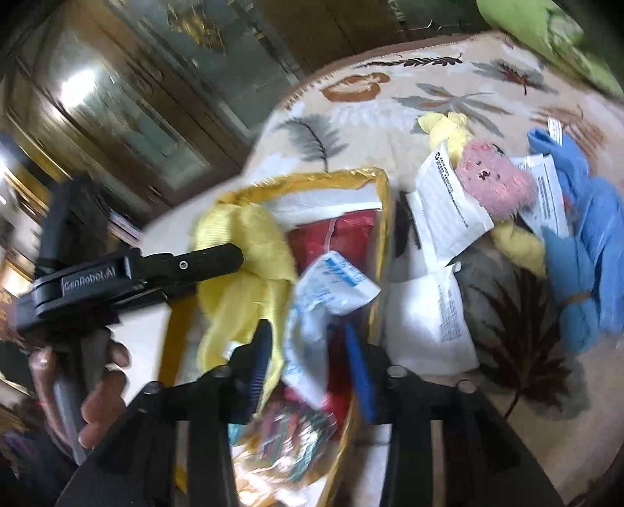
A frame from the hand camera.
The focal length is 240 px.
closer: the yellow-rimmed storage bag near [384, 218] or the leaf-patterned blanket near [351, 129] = yellow-rimmed storage bag
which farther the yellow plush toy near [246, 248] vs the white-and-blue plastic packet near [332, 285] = yellow plush toy
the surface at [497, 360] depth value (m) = 0.107
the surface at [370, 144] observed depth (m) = 0.234
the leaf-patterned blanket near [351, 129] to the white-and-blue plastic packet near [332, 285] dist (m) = 0.229
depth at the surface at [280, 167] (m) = 0.296
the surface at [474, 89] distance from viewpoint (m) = 0.204
